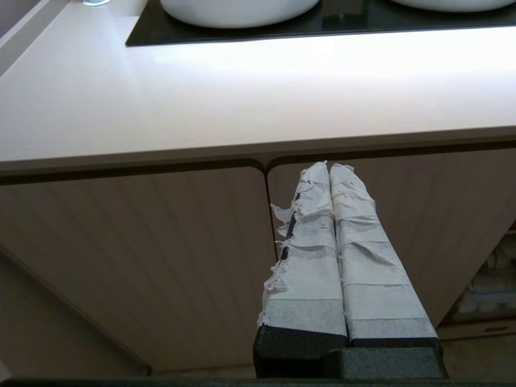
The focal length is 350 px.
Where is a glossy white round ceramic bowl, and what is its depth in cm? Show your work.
Position in the image: (226, 15)
Edges: (169, 14), (301, 14)
Span in pixels = 301 - 169 = 132 px
Physical span ~ 25.0 cm
Depth = focal length * physical span / span in pixels = 350 * 25.0 / 132 = 66.3 cm
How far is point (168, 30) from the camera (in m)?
0.66
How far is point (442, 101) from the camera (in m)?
0.48
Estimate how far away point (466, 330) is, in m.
1.15
